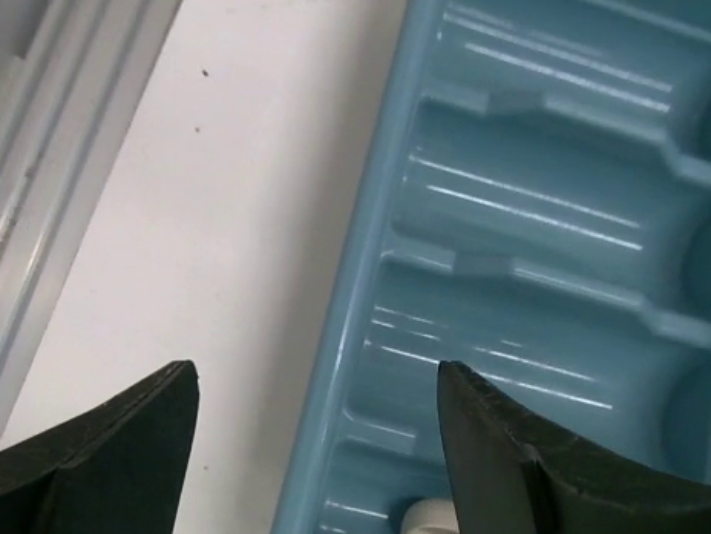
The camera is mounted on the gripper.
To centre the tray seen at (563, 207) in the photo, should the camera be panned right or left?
Right
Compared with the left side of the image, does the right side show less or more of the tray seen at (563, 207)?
More
